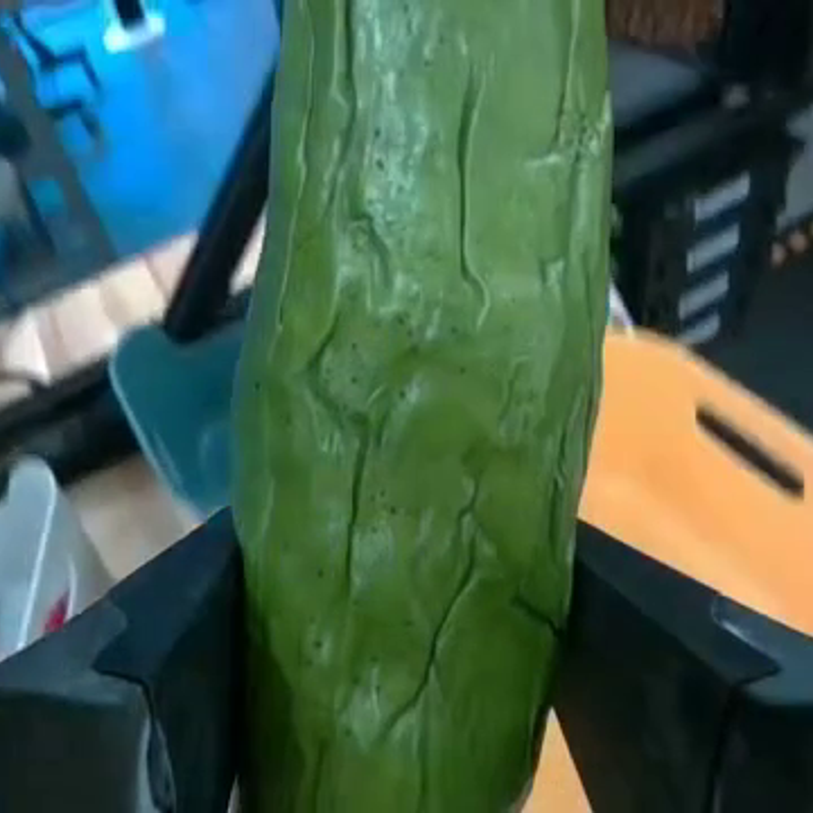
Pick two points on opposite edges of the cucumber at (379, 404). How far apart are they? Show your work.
Physical span ≈ 4.0 cm
Endpoints: (235, 399), (596, 412)
Apparent span = sqrt((596 - 235)^2 + (412 - 399)^2) = 361 px
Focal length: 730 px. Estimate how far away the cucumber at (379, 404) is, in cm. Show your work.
Depth = focal length * physical span / apparent span = 730 * 4.0 / 361 = 8.1 cm
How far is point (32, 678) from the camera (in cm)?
5.8
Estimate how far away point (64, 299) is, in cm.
54.0
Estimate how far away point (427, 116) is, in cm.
7.3
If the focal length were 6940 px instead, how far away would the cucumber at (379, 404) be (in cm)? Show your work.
Depth = focal length * physical span / apparent span = 6940 * 4.0 / 361 = 76.9 cm
